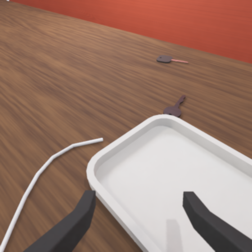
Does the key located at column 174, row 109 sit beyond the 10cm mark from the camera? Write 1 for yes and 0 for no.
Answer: 1
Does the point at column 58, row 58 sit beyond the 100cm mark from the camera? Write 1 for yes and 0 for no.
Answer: 0
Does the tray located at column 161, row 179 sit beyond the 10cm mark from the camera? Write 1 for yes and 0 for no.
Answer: 1
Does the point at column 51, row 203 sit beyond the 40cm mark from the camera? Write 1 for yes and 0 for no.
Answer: 0
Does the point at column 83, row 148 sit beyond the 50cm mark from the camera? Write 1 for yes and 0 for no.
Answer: 0
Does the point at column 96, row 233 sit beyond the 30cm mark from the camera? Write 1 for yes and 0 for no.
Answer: 0
